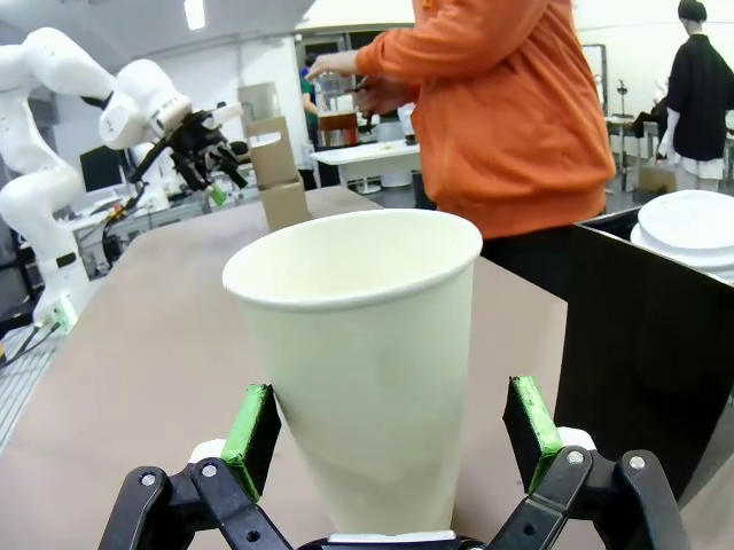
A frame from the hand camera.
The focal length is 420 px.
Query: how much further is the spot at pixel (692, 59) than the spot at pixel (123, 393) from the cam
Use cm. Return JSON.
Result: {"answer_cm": 108.8}
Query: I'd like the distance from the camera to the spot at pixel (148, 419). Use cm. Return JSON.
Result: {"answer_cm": 31.8}
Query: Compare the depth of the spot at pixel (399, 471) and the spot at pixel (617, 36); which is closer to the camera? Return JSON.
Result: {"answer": "spot at pixel (399, 471)"}
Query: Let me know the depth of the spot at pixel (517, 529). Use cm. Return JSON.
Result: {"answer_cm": 7.1}
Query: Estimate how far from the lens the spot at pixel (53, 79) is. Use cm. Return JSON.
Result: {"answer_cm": 61.4}
